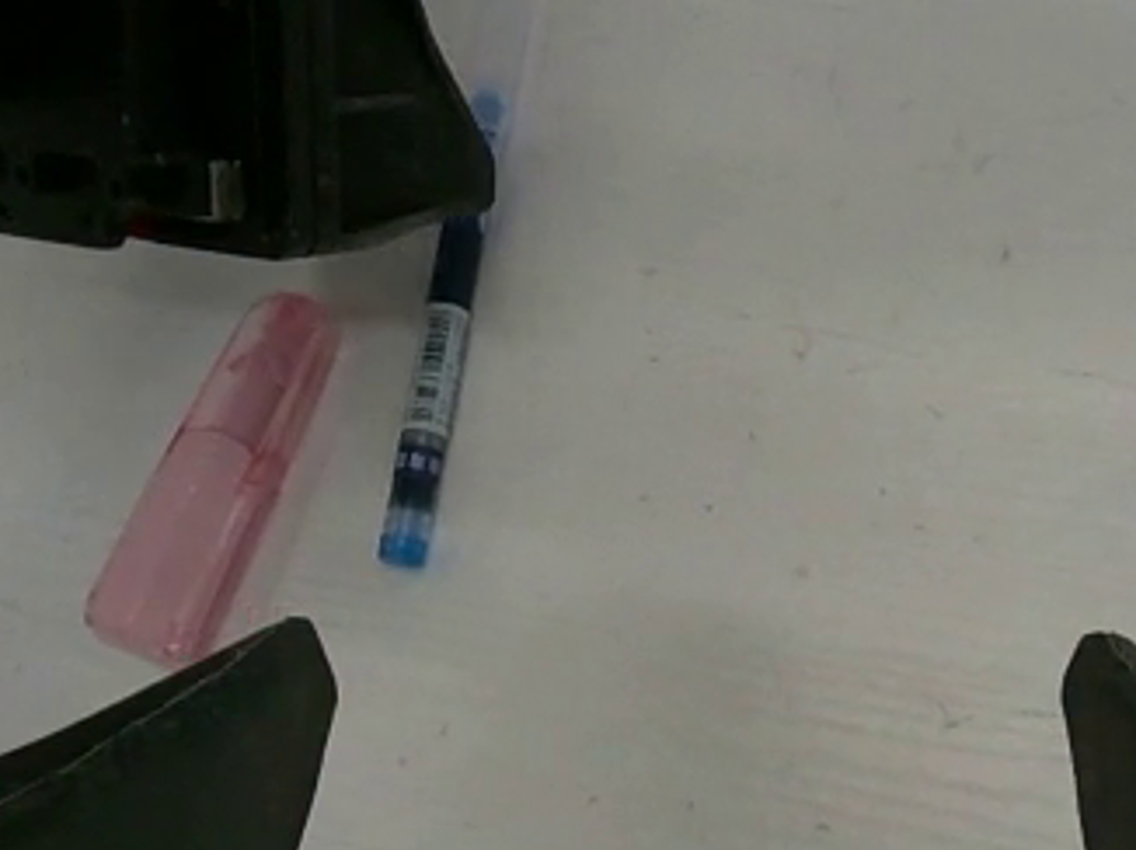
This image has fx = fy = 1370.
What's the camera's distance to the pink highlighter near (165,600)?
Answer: 28.2 cm from the camera.
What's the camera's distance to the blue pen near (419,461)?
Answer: 28.7 cm from the camera.
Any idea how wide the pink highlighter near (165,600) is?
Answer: 2.5 cm
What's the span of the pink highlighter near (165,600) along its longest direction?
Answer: Probably 8.5 cm.
